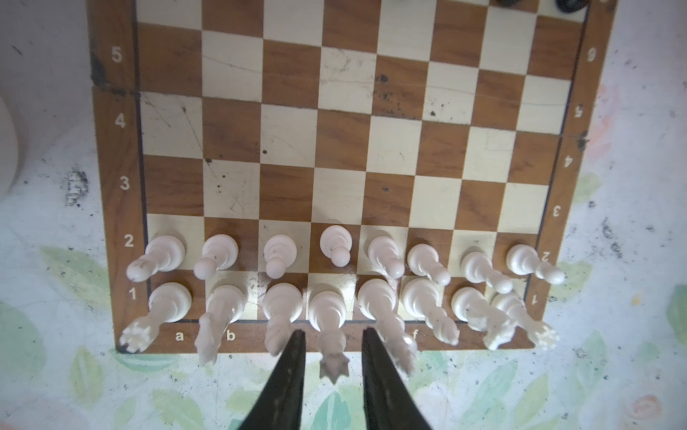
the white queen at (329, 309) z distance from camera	12 cm
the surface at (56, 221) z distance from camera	12 cm
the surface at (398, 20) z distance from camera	11 cm
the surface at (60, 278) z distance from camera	13 cm
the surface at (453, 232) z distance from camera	13 cm
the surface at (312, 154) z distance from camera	12 cm
